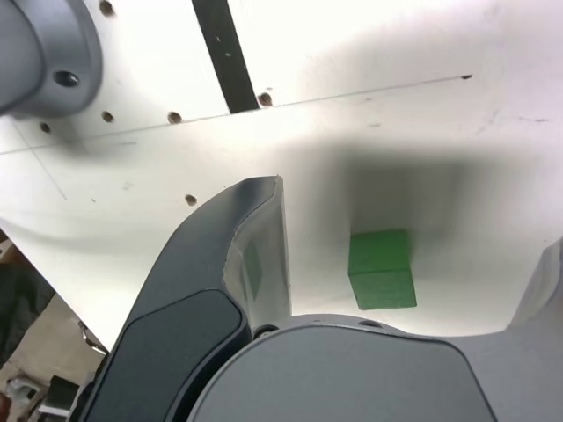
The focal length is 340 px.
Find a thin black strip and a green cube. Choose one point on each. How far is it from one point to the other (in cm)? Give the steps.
Thin black strip: at (224, 54), depth ~ 19.7 cm
Green cube: at (381, 268), depth ~ 22.3 cm
Gap in the image plane ~ 16.1 cm
Depth gap = 22.3 - 19.7 = 2.6 cm
Total distance = sqrt(gap in the image plane**2 + depth gap**2) = sqrt(16.1**2 + 2.6**2) = 16.3 cm
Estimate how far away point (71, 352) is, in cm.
236.0
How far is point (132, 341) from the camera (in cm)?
6.7
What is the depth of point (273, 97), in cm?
20.7
